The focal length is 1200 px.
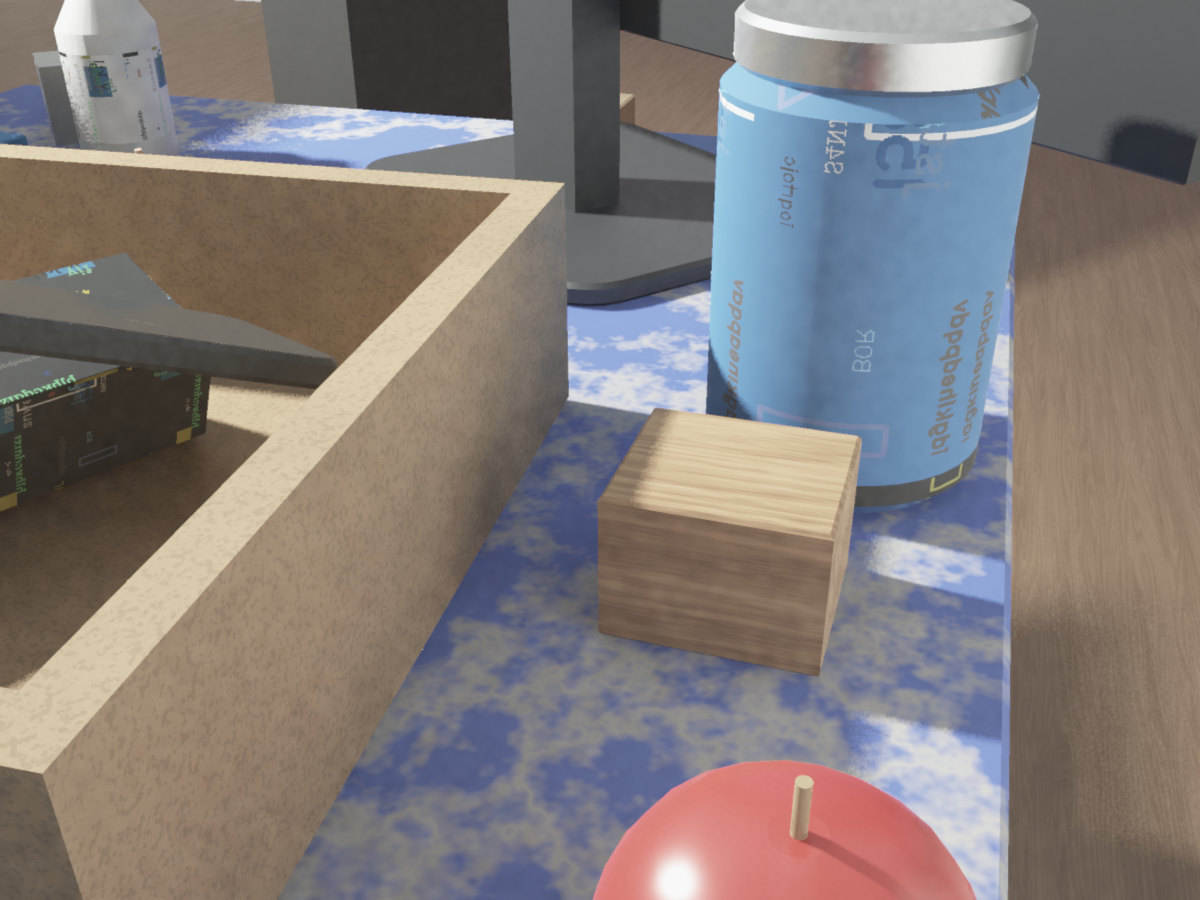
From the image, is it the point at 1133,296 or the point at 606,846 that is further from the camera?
the point at 1133,296

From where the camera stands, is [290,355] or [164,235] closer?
[290,355]

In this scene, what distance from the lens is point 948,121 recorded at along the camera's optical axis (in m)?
0.29

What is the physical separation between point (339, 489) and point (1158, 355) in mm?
2076

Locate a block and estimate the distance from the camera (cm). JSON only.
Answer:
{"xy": [728, 538], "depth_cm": 27.4}

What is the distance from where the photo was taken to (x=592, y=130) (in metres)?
0.54

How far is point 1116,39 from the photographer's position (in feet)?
1.10

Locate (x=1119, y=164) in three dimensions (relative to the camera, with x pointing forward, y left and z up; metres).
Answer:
(0.345, -0.150, 0.083)

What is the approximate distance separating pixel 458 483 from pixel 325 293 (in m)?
0.12

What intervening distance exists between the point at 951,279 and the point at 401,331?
142 mm

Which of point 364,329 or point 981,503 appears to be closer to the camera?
point 981,503

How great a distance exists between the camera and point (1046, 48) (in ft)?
1.16

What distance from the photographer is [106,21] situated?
0.61m

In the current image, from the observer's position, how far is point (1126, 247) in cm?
249.9

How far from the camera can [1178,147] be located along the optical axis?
329 millimetres

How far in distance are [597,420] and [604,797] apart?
0.552ft

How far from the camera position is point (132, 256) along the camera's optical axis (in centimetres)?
41.1

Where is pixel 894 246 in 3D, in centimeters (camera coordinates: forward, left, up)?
(30.2, -7.4, 5.1)
